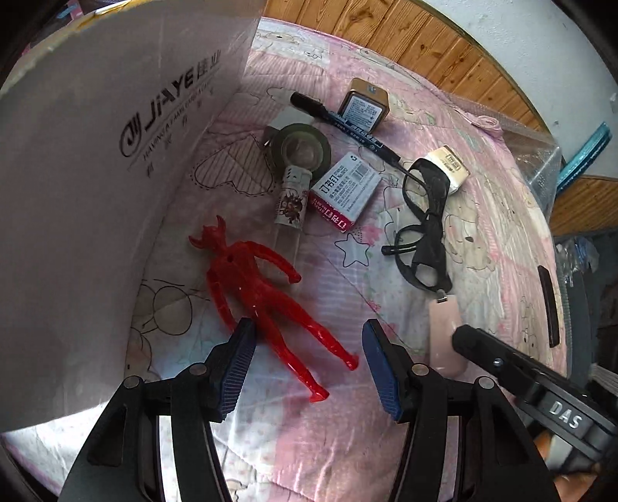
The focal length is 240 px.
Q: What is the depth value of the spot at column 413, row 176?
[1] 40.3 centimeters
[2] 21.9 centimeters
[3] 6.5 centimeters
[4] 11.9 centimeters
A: 2
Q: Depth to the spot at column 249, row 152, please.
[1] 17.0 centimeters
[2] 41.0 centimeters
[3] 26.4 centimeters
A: 1
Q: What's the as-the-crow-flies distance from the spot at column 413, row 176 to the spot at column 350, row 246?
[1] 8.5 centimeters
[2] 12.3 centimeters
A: 2
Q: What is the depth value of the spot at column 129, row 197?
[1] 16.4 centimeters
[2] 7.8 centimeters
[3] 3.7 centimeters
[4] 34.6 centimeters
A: 2
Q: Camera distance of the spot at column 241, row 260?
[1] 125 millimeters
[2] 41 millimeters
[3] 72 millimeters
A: 1
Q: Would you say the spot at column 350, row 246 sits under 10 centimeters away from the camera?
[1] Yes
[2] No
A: 2
